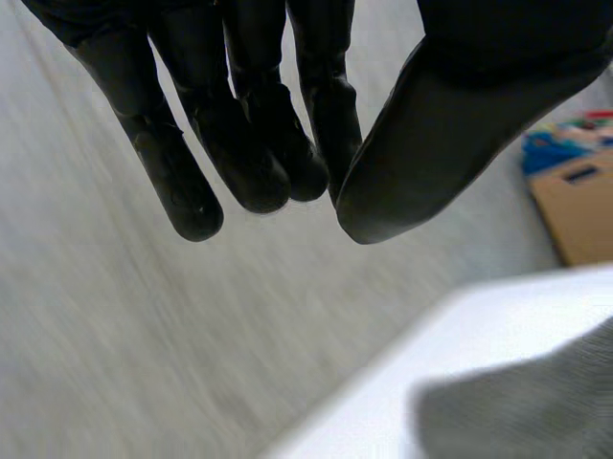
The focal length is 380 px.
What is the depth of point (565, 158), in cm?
114.5
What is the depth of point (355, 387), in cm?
69.0
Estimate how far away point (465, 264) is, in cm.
98.1
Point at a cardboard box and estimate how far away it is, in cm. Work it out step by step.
Position in the image: (579, 205)
Edge pixels: (570, 160), (582, 264)
Span in the image = √((582 − 570)² + (264 − 160)²) = 105 px
Physical span ≈ 31.6 cm
Distance = focal length × physical span ÷ span in the image = 380 × 31.6 ÷ 105 = 114.4 cm
